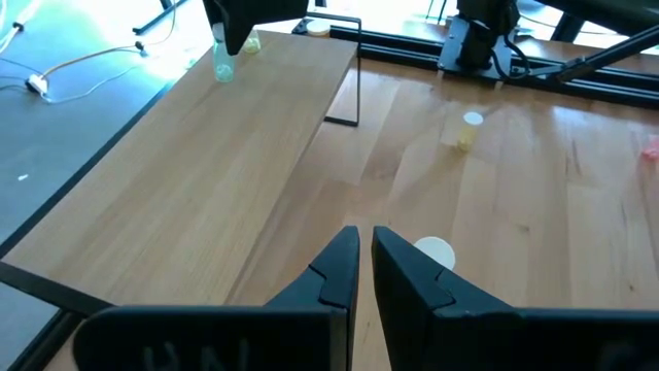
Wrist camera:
Question: How much farther forward along the approach axis is the shelf board seen at (206,174) than the fingertips?
Answer: ~21.0 cm

Question: Give me the side offset to the shelf board seen at (206,174), measured from the fingertips.
Answer: Left: 13.2 cm

